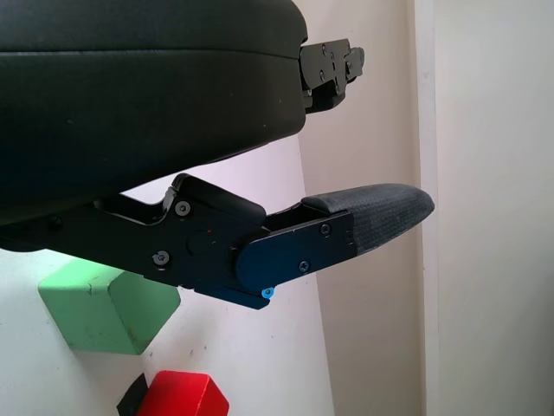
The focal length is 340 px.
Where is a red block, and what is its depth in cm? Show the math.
Position in the image: (176, 393)
Endpoints: (147, 393), (222, 393)
Size in the image = 222 - 147 = 75 px
True size ≈ 5.3 cm
Depth = focal length × true size / size in the image = 340 × 5.3 / 75 = 24.0 cm
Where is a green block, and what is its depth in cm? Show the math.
Position in the image: (106, 309)
Endpoints: (39, 293), (161, 326)
Size in the image = √((161 - 39)² + (326 - 293)²) = 126 px
True size ≈ 6.5 cm
Depth = focal length × true size / size in the image = 340 × 6.5 / 126 = 17.5 cm
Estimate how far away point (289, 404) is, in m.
0.528
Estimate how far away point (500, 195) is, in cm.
63.0
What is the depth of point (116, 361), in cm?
22.1
